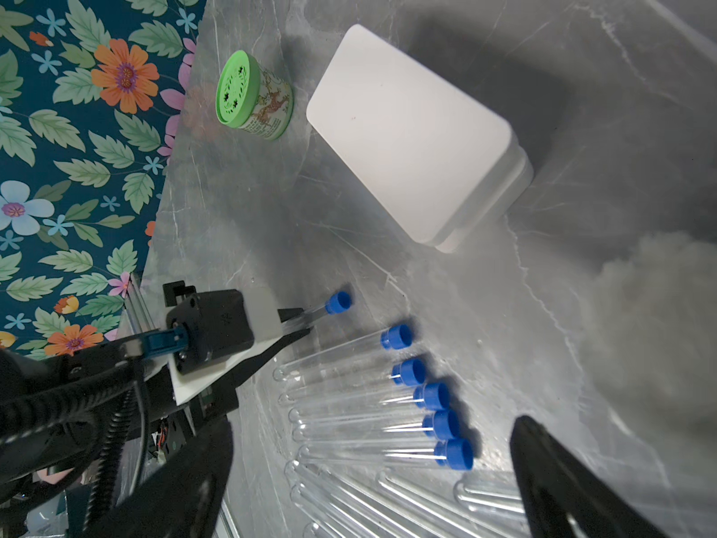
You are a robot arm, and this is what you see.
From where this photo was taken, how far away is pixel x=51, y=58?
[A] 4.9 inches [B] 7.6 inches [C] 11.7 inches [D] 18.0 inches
D
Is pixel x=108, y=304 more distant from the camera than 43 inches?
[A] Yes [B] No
B
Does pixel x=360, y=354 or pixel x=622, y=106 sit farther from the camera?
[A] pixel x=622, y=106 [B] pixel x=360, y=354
B
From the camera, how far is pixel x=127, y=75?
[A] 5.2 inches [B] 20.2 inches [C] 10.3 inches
B
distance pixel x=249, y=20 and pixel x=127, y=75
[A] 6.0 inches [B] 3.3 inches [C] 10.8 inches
C
